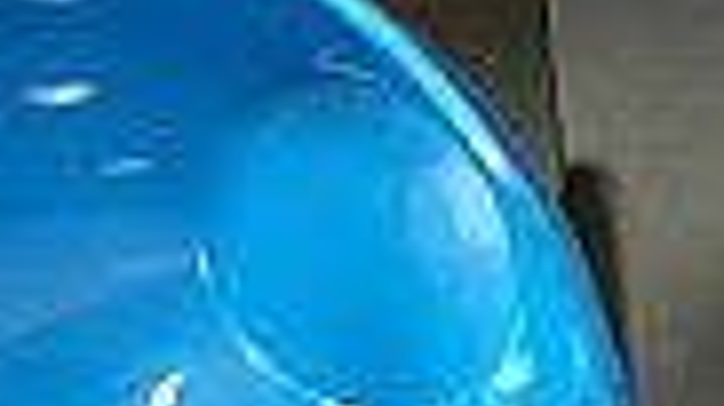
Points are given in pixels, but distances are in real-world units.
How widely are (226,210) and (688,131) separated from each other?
1.106 feet

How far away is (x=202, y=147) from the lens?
0.18m

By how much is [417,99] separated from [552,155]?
350 millimetres

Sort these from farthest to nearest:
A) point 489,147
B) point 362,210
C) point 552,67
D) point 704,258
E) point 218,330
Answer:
point 552,67 > point 704,258 > point 218,330 > point 362,210 > point 489,147

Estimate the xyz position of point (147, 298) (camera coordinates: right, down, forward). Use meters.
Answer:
(-0.053, 0.024, 0.194)

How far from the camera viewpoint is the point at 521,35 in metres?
0.52

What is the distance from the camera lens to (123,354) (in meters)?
0.19

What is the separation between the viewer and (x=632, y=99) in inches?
17.53

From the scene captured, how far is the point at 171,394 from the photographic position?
0.19 m

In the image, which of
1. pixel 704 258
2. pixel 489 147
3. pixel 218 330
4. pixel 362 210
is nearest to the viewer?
pixel 489 147

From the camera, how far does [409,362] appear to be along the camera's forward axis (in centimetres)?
17.7

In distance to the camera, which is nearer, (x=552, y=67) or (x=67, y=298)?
(x=67, y=298)

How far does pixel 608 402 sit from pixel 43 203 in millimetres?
138

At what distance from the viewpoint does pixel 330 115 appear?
0.548 feet

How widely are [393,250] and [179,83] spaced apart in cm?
6.1

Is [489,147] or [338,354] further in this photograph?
[338,354]

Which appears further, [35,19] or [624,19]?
[624,19]

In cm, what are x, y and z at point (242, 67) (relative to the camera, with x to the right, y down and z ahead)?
(-2.6, -3.0, 16.3)

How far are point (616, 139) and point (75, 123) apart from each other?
1.186ft

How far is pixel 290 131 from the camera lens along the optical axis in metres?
0.17

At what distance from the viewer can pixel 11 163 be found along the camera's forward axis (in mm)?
173

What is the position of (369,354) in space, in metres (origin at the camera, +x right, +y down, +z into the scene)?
(0.003, 0.037, 0.182)

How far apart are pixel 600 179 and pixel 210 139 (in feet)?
1.10
